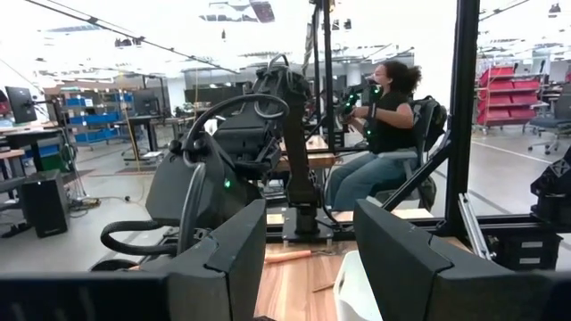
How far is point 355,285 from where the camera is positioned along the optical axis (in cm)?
50.4

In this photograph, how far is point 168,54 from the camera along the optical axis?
16.487 ft

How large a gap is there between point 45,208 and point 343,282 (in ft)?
11.435

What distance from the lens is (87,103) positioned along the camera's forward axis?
5.042m

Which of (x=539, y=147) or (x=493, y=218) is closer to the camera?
(x=493, y=218)

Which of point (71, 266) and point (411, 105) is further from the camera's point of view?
point (71, 266)

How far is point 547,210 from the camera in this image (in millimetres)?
699

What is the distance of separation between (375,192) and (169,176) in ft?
6.329

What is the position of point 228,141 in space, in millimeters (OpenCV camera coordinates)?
(-67, -25, 332)

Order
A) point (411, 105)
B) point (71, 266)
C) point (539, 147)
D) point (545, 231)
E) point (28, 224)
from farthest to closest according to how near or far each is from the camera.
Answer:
point (539, 147)
point (28, 224)
point (71, 266)
point (411, 105)
point (545, 231)

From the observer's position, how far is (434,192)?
6.649 feet

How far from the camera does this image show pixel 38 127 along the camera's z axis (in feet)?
11.422

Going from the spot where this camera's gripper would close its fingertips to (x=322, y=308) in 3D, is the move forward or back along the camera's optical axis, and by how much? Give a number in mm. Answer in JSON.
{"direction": "forward", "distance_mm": 393}

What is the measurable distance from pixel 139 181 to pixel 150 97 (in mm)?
1616

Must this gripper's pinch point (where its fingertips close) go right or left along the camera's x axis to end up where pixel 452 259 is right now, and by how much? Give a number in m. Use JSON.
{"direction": "right", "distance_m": 0.026}

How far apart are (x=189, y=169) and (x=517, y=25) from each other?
6.512m

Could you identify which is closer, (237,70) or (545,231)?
(545,231)

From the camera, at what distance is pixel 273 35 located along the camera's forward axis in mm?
5119

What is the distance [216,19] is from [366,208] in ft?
18.020

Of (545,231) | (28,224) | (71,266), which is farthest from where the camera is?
(28,224)

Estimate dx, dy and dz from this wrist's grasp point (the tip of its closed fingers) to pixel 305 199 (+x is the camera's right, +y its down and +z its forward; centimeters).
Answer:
(3.4, 6.8, 58.7)

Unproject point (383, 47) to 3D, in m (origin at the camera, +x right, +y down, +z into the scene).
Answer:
(1.659, -1.996, 4.980)

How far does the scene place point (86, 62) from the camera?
187.96 inches

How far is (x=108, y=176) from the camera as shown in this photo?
16.369 ft

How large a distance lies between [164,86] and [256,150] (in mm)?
5589

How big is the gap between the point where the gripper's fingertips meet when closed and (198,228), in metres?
0.153

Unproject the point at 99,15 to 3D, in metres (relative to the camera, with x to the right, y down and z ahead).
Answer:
(-2.740, -2.149, 4.166)
